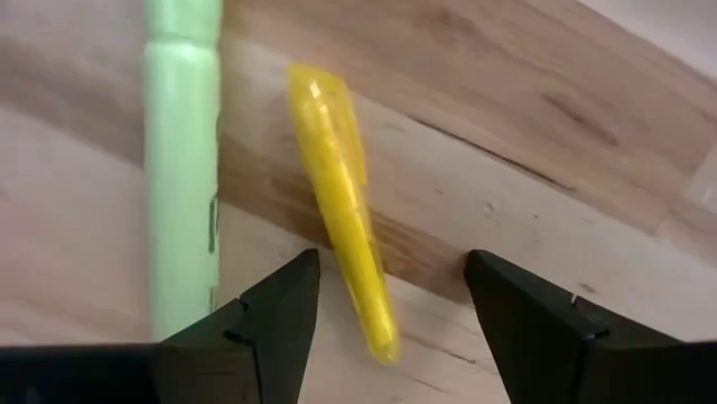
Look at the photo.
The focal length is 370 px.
Of the yellow marker located at <325, 119> or the pale green marker located at <183, 20>, which would a right-moving sweep hit last?
A. the yellow marker B. the pale green marker
=> A. the yellow marker
If you rotated this photo by 180 degrees, would the yellow marker located at <325, 119> be the lower of the two, compared with the pale green marker located at <183, 20>?
A. no B. yes
=> A. no
Would nudging the yellow marker located at <325, 119> leftward in the camera's view give it more room from the pale green marker located at <183, 20>?
A. yes B. no
=> B. no
After a quarter turn clockwise of the image, which of the pale green marker located at <183, 20> or the yellow marker located at <325, 119> lies closer to the right edge?
A. the yellow marker B. the pale green marker
=> B. the pale green marker
